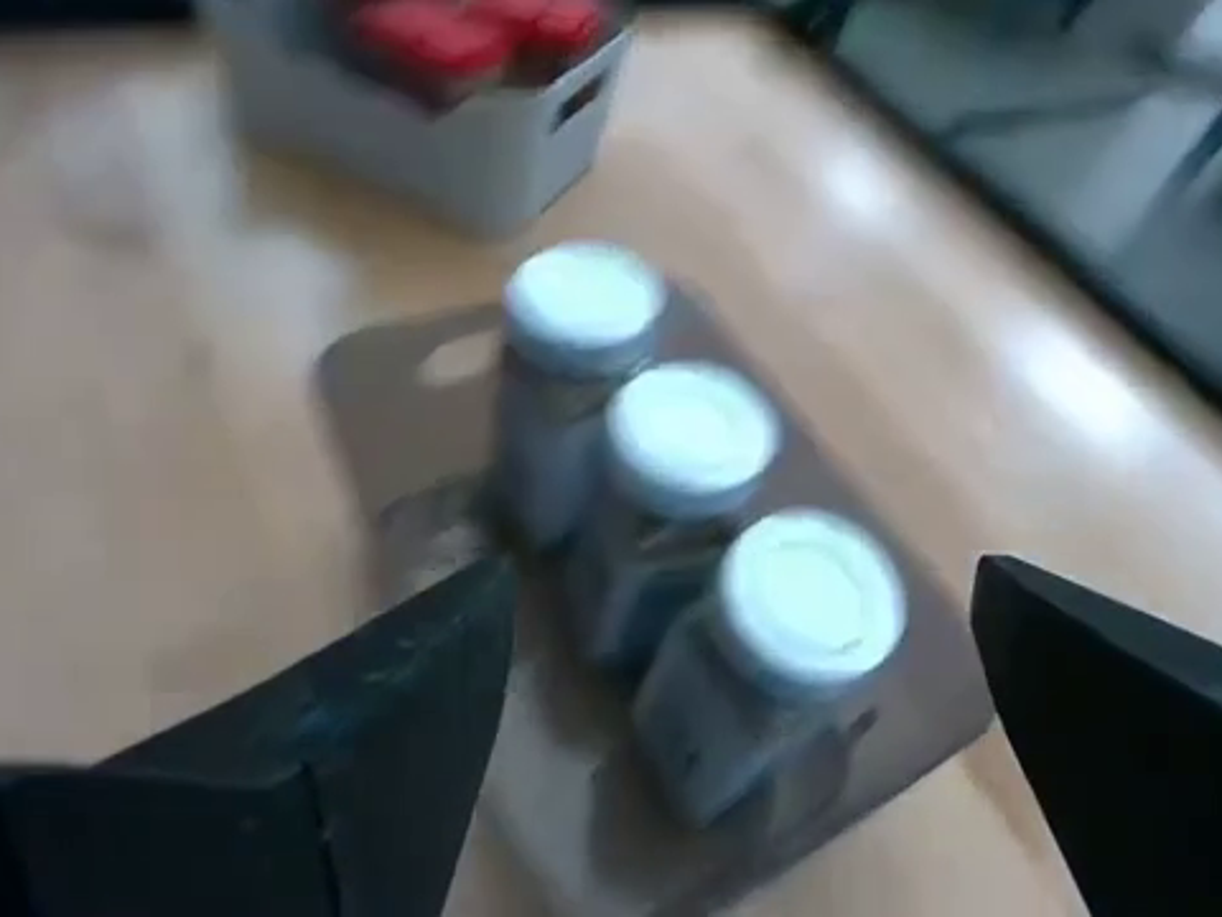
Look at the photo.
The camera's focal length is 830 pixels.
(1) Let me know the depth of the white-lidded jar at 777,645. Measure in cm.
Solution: About 19 centimeters
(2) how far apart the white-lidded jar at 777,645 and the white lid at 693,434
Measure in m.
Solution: About 0.06 meters
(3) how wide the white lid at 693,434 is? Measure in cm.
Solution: About 5 centimeters
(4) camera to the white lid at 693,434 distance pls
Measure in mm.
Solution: About 224 millimeters
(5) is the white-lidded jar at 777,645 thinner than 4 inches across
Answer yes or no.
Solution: Yes
